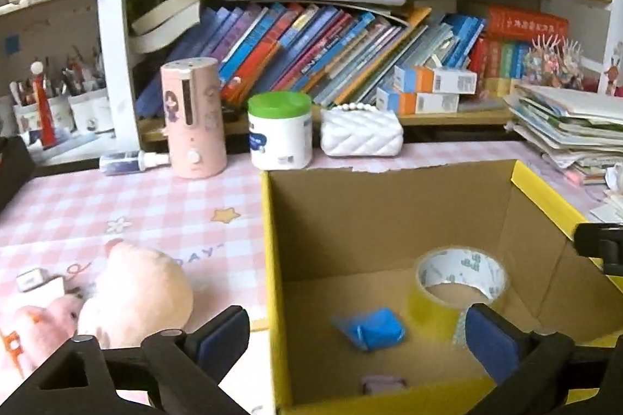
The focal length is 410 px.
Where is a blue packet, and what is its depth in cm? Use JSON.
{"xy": [377, 330], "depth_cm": 31.2}
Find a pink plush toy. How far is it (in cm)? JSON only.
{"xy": [143, 295], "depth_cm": 27.1}
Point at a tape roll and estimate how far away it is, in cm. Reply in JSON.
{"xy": [438, 319], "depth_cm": 32.0}
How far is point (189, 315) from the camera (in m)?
0.31
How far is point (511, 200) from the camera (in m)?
0.39
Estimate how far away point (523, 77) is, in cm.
77.2
